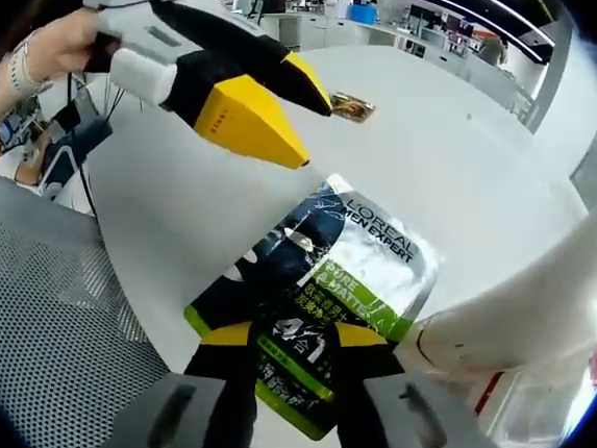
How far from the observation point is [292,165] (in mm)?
92

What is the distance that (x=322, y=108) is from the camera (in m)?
0.117

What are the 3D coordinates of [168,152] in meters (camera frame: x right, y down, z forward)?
(-0.145, -0.081, 0.206)

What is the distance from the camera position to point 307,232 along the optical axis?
0.152 meters

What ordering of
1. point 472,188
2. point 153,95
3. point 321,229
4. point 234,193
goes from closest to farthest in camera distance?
point 153,95, point 321,229, point 234,193, point 472,188

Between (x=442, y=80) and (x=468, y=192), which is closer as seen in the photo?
(x=468, y=192)

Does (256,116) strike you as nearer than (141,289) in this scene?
Yes

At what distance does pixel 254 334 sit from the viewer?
0.095 meters

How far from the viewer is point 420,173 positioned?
198mm

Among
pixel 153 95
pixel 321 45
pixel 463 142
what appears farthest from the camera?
pixel 321 45

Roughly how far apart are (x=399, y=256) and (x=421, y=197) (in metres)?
0.073

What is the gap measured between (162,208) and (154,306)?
0.085 metres

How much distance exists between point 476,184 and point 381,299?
0.203m

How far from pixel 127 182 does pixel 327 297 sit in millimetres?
227

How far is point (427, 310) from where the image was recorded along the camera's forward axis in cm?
12.4

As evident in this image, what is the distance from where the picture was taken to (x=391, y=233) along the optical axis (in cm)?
15.4

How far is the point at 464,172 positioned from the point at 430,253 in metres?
0.146

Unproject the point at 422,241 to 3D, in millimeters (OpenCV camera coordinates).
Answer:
(98, 13, 154)

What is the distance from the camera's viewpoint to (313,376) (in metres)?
0.102

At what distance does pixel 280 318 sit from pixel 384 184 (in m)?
0.142

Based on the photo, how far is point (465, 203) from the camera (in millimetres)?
180

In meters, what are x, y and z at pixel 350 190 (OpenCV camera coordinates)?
(0.043, -0.028, 0.177)
